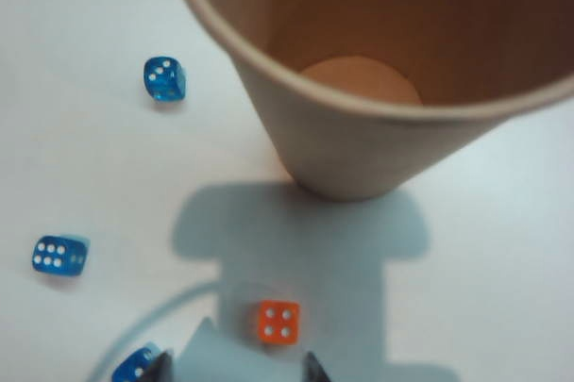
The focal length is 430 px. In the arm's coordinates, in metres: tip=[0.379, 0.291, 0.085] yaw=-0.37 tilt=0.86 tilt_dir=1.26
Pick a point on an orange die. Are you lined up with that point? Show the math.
Orange die: at (278, 321)
Where the gripper would land if lowered vertically: (257, 344)
Gap right in the image: about 0.007 m
Gap up in the image: about 0.006 m
Image right, in the arm's axes = (cos(yaw), sin(yaw)) = (cos(-0.37), sin(-0.37)) = (0.932, -0.362)
Image up, in the arm's axes = (-sin(yaw), cos(yaw)) = (0.362, 0.932)
Move = gap right * image right + gap up * image up = 0.007 * (0.932, -0.362) + 0.006 * (0.362, 0.932) = (0.009, 0.003) m
New position = tip + move = (0.379, 0.291) + (0.009, 0.003) = (0.388, 0.294) m
Distance to move = sqrt(0.009^2 + 0.003^2) = 0.009 m
Lined up (within 0.02 m)? 0.009 < 0.02, so yes
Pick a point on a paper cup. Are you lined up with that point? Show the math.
Paper cup: at (366, 84)
Where the gripper would land if lowered vertically: (257, 344)
Gap right in the image: about 0.036 m
Gap up in the image: about 0.086 m
Image right, in the arm's axes = (cos(yaw), sin(yaw)) = (cos(-0.37), sin(-0.37)) = (0.932, -0.362)
Image up, in the arm's axes = (-sin(yaw), cos(yaw)) = (0.362, 0.932)
Move = gap right * image right + gap up * image up = 0.036 * (0.932, -0.362) + 0.086 * (0.362, 0.932) = (0.065, 0.067) m
New position = tip + move = (0.379, 0.291) + (0.065, 0.067) = (0.444, 0.358) m
Distance to move = sqrt(0.065^2 + 0.067^2) = 0.093 m
Lined up (within 0.02 m)? 0.093 >= 0.02, so no
